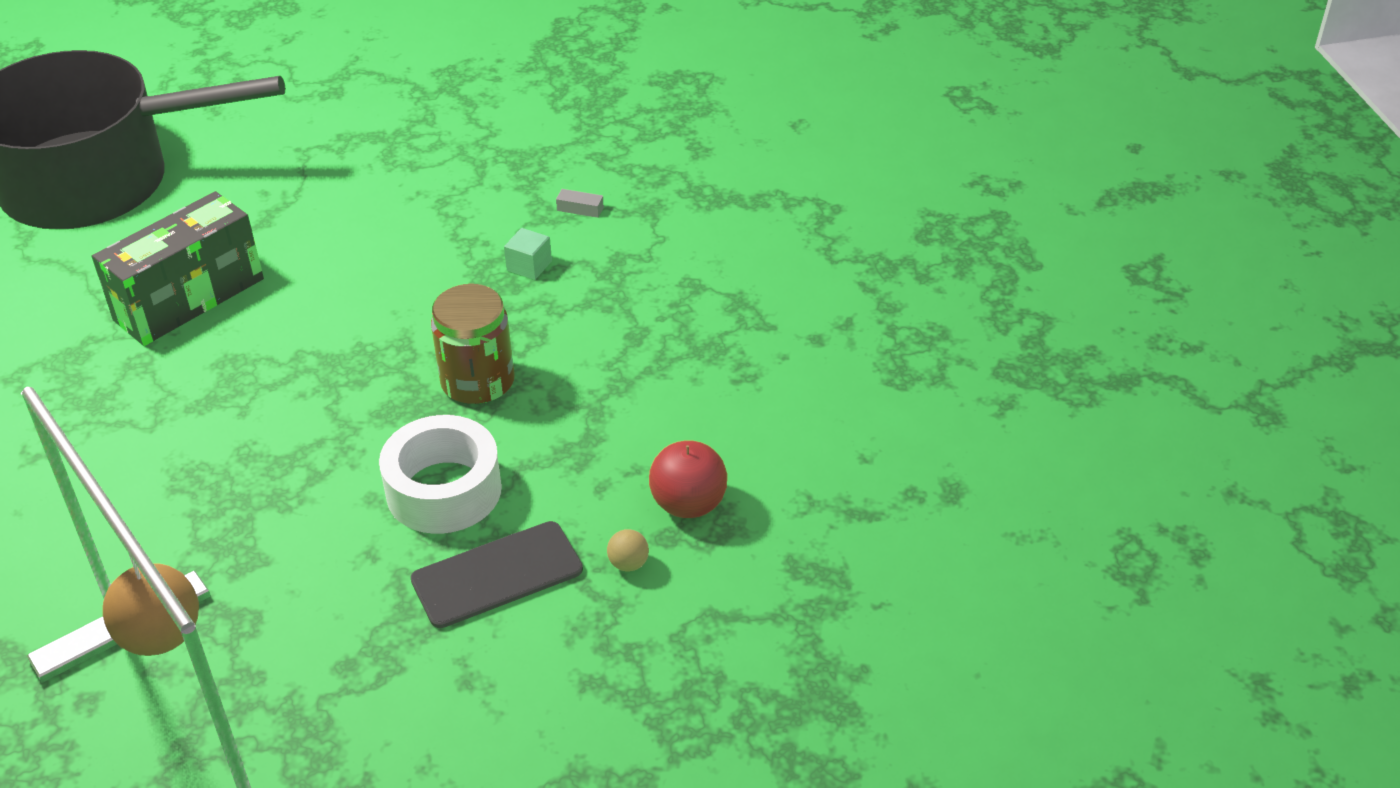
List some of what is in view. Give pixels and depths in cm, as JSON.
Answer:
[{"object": "ball", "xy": [146, 613], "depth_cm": 122.6}, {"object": "box", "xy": [178, 267], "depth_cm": 176.4}]

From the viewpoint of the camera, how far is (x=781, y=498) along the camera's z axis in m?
1.62

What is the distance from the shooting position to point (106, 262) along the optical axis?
68.53 inches

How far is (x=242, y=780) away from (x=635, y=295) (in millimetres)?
753

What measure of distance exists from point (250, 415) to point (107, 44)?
77.2 centimetres

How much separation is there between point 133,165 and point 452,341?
534mm

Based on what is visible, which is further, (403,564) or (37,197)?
(37,197)

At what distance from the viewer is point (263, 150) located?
2038mm

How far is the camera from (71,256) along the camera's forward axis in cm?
189.4

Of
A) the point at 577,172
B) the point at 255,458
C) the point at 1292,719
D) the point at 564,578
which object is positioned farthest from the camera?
the point at 577,172

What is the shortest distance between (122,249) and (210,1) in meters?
0.66

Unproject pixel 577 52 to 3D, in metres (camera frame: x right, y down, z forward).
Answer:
(-0.160, -0.445, 2.189)

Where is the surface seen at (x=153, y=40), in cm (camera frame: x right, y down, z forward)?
(-72.2, -46.7, 222.0)

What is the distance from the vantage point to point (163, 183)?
1992 millimetres

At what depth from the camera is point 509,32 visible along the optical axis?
222.6 cm

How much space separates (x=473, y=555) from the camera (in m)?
1.56

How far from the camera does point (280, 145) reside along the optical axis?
204.5 cm
